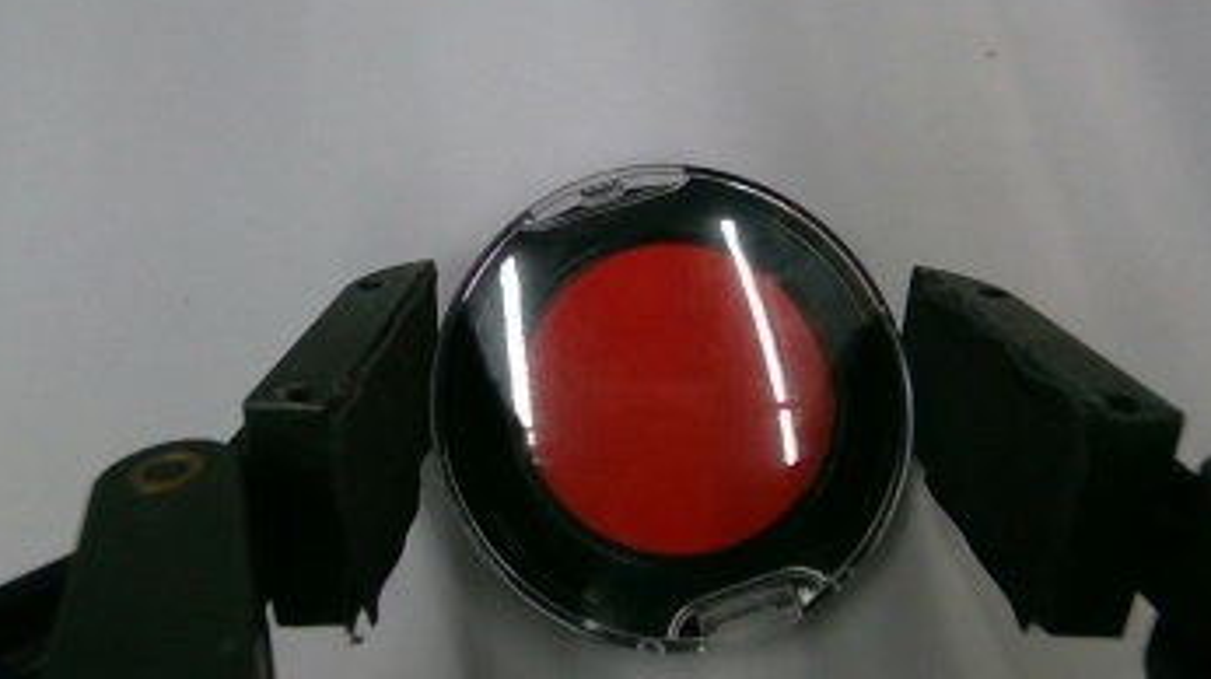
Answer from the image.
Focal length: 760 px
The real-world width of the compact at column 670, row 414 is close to 5.3 centimeters.
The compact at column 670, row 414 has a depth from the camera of 9.9 centimeters.
